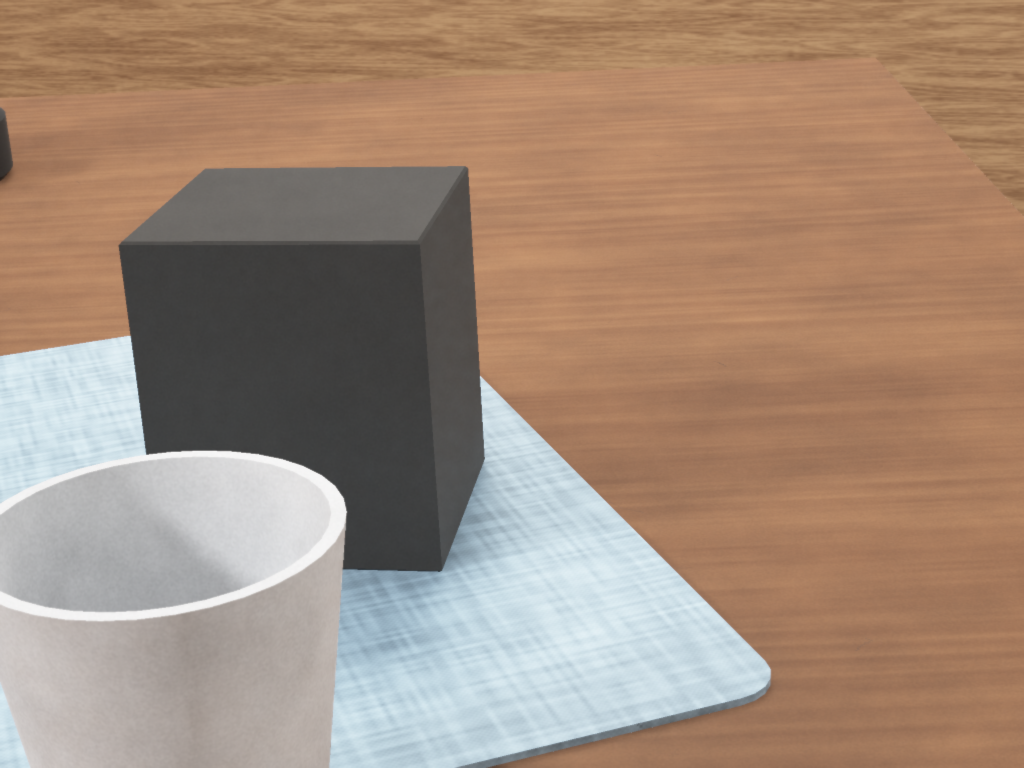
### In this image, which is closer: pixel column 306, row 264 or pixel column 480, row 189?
pixel column 306, row 264

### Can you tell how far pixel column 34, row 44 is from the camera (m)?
3.582 m

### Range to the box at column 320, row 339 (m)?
0.486 m

